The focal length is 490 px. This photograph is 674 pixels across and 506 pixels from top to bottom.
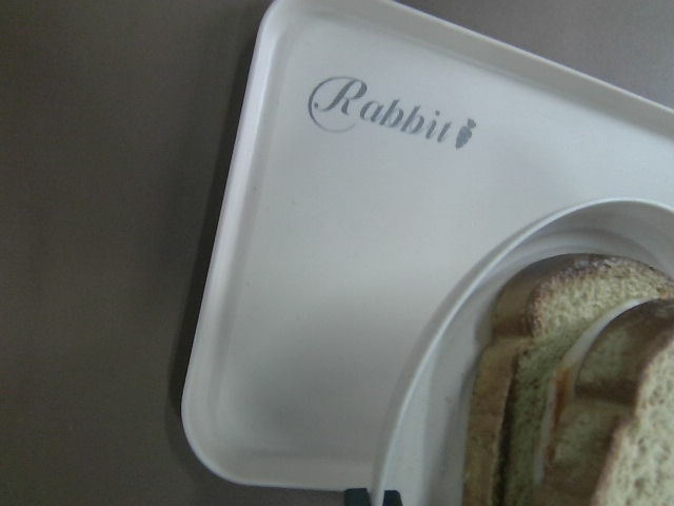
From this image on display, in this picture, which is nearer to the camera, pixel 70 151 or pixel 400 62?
pixel 70 151

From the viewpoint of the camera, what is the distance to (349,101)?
0.783 ft

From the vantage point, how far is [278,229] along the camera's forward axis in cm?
22.9

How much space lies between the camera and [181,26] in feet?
0.71

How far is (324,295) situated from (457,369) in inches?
3.22

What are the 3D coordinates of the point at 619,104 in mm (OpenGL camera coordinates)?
(164, 88, -284)

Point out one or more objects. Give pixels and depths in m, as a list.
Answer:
- slices [590, 423]: 0.139 m

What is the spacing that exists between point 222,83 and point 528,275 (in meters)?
0.15

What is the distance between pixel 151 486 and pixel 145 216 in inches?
4.63

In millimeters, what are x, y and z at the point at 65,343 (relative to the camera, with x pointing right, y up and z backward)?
(-113, -36, -203)

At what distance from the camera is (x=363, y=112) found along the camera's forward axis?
0.790 feet

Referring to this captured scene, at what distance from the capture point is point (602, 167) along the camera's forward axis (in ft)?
0.93

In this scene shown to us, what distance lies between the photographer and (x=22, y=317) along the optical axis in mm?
199

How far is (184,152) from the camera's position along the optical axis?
0.22 metres

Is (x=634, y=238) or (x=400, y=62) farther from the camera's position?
(x=400, y=62)

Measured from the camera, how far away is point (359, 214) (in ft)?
0.79

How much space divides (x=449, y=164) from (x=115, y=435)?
0.20 meters

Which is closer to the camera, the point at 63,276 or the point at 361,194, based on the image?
the point at 63,276
